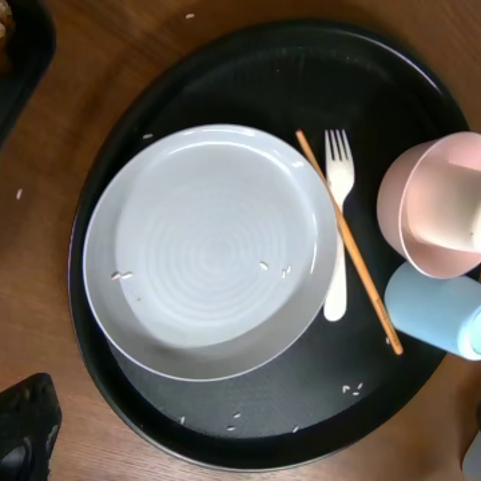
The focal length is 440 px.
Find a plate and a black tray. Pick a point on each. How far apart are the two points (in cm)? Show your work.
Plate: pixel (210, 242), depth ≈ 32.2 cm
Black tray: pixel (311, 75), depth ≈ 32.4 cm
Offset across the image ≈ 14.6 cm
Depth offset = 32.4 - 32.2 = 0.2 cm
Distance = √(offset across the image² + depth offset²) = √(14.6² + 0.2²) = 14.6 cm
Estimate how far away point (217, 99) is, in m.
0.30
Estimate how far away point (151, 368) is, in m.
0.31
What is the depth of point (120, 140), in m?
0.27
